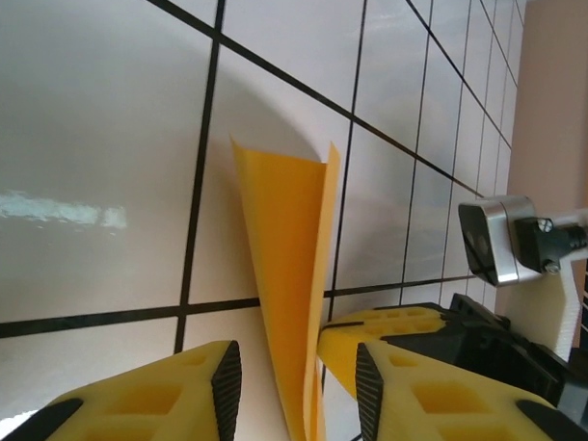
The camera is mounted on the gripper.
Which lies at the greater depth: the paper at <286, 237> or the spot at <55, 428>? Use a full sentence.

Between the paper at <286, 237> and the spot at <55, 428>, the greater distance from the camera belongs to the paper at <286, 237>.

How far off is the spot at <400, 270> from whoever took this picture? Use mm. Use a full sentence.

In camera coordinates, the spot at <400, 270> has a depth of 289 millimetres.

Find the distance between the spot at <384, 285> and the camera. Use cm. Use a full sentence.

In this image, the depth of the spot at <384, 285> is roughly 26.8 centimetres.

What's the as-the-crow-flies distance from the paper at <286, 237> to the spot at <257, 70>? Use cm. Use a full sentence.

Measured point to point, the paper at <286, 237> and the spot at <257, 70> are 7.0 centimetres apart.

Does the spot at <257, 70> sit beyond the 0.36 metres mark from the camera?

no

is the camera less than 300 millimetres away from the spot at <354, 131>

yes

